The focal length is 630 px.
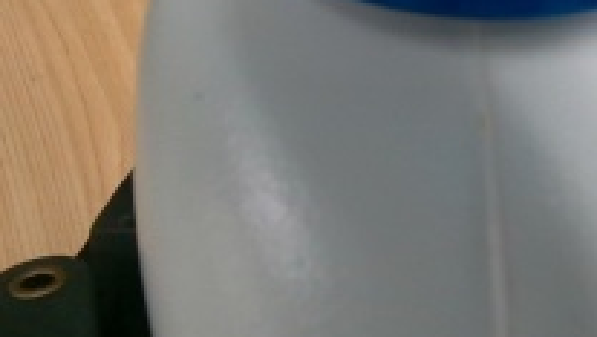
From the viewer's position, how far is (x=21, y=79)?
1.054ft

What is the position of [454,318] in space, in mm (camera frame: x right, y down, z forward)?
(14, 13, 55)

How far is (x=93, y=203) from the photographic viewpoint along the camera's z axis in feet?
0.918

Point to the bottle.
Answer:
(471, 200)

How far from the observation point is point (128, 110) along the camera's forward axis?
1.015 feet

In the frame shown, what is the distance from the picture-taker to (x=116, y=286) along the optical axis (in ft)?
0.267

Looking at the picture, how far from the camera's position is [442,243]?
0.056 meters

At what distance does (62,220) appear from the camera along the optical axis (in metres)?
0.275

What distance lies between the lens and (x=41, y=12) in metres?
0.348

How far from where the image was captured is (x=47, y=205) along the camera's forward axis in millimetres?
279

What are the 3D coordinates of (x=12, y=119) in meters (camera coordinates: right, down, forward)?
(-0.136, -0.024, 0.306)
